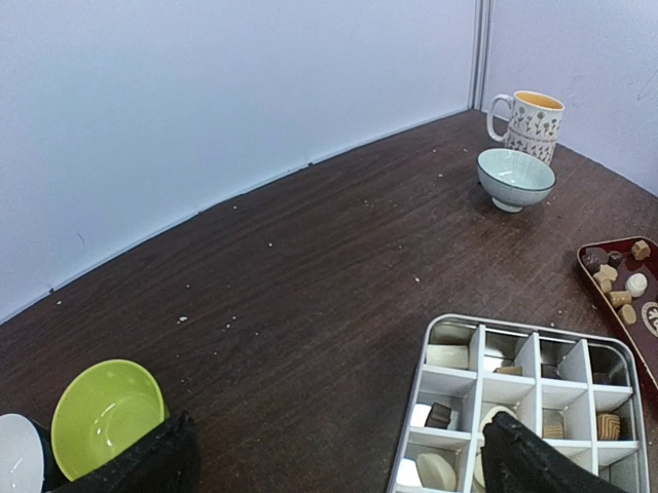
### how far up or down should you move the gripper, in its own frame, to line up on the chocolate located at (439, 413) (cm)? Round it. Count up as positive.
-11

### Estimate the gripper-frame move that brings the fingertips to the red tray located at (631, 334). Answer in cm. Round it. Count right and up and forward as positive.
(31, -10, 15)

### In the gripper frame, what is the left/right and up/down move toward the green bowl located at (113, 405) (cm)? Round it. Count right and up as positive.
(-20, -14)

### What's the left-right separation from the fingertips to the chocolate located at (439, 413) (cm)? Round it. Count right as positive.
7

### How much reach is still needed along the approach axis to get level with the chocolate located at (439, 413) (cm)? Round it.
10

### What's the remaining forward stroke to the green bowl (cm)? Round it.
10

